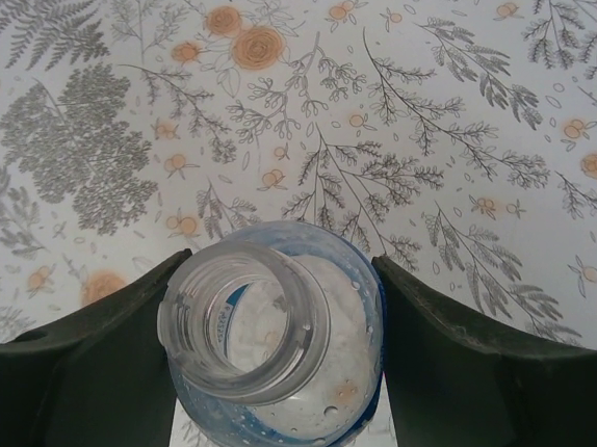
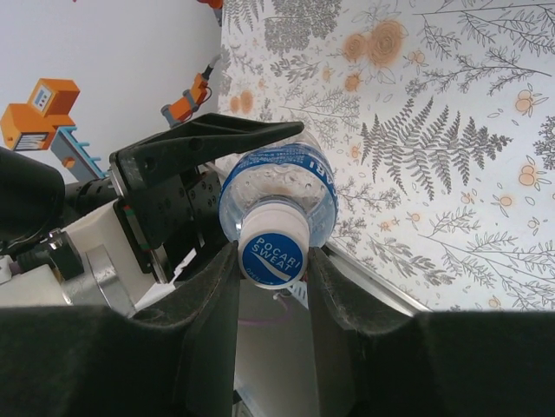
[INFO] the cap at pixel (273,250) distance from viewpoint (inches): 5.3
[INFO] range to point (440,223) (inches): 13.5
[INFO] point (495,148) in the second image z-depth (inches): 11.5
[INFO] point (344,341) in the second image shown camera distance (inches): 2.8
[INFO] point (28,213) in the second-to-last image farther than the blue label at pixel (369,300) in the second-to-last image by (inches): 6.5
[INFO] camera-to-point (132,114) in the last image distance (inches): 25.3
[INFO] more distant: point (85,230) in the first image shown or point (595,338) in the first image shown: point (85,230) in the first image shown
